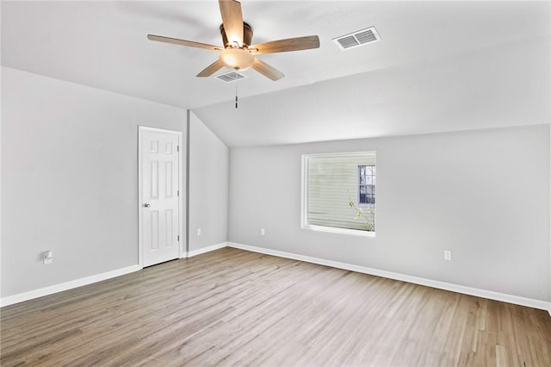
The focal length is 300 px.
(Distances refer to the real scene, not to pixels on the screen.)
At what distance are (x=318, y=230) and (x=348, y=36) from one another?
3.20 metres

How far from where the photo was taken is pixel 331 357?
237cm

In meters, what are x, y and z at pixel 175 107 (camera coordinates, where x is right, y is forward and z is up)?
(-1.69, 4.98, 1.28)

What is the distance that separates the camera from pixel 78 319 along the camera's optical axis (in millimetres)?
2979

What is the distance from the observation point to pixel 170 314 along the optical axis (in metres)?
3.10

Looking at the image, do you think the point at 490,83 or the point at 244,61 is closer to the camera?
the point at 244,61

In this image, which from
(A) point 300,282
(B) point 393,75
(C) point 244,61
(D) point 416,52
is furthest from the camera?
(A) point 300,282

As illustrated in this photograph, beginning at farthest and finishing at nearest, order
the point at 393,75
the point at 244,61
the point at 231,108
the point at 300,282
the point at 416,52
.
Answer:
1. the point at 231,108
2. the point at 300,282
3. the point at 393,75
4. the point at 416,52
5. the point at 244,61

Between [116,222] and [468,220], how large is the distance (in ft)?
15.5

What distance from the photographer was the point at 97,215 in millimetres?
4047

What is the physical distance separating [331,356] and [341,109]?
2.93 metres

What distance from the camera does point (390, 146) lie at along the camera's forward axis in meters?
4.24

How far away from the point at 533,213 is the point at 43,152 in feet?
18.8

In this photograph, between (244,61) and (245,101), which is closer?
(244,61)

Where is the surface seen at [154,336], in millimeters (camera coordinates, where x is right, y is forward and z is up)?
(-1091, 2662, -1378)

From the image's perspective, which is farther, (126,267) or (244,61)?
(126,267)

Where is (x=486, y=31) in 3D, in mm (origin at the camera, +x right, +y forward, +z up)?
(1682, 2350, 1209)

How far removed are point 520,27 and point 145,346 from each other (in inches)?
156

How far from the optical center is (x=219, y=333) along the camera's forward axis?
8.91ft

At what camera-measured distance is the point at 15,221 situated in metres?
3.33

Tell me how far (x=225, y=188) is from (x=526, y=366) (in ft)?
16.3

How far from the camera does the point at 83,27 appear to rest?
8.03 feet

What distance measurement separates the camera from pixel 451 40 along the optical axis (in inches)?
98.5
